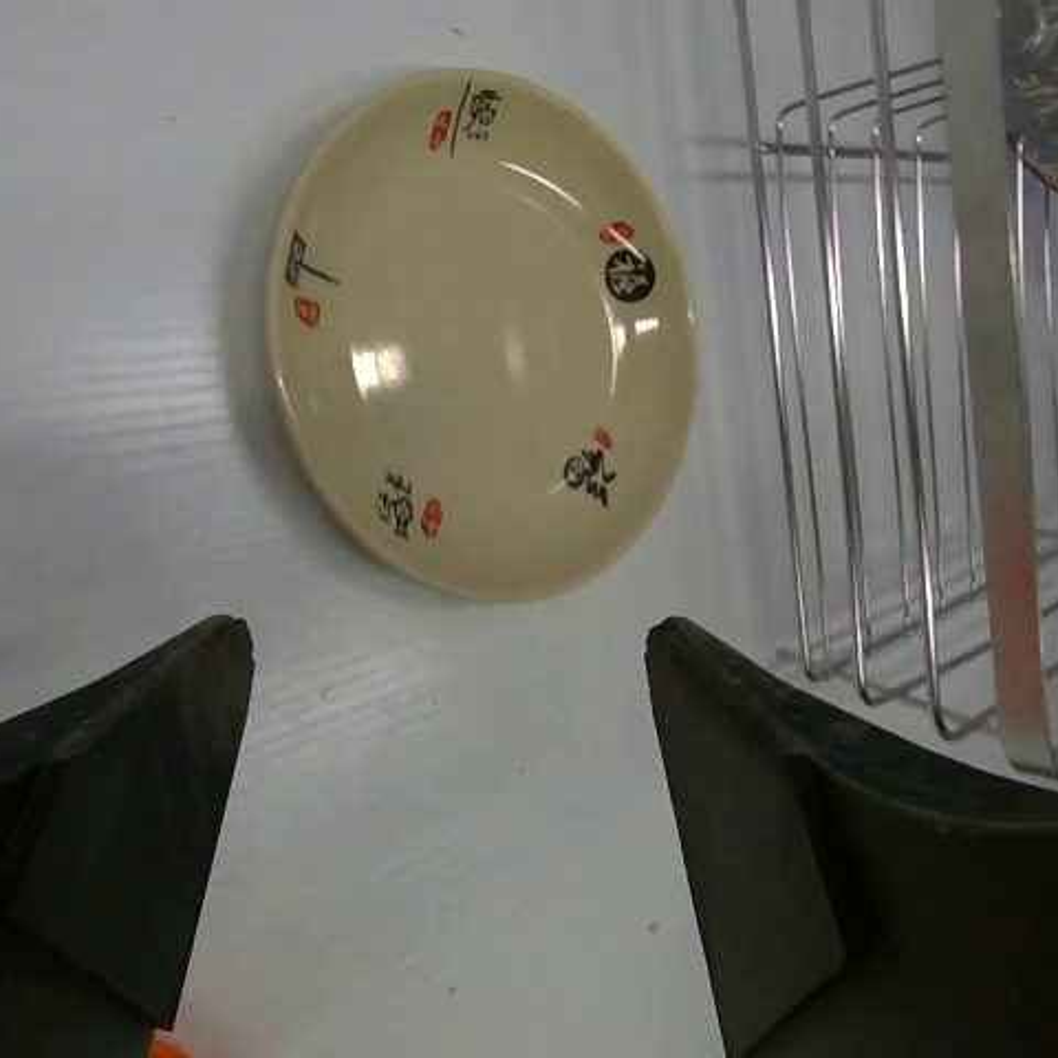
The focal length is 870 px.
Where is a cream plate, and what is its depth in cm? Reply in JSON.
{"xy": [479, 307], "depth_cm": 25.4}
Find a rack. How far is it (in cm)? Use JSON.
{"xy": [988, 395], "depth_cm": 22.8}
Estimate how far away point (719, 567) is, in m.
0.33
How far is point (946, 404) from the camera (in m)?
0.41
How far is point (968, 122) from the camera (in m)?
0.22
